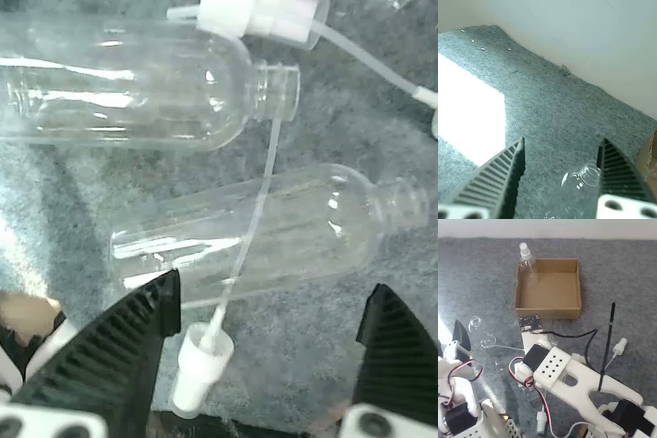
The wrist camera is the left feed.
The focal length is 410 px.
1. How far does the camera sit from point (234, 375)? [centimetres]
20.8
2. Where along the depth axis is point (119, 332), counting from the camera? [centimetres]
9.9
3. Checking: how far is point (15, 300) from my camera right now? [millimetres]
198
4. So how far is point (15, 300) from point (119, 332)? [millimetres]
123
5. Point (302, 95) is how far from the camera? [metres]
0.161
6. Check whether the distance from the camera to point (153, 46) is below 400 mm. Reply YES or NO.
YES
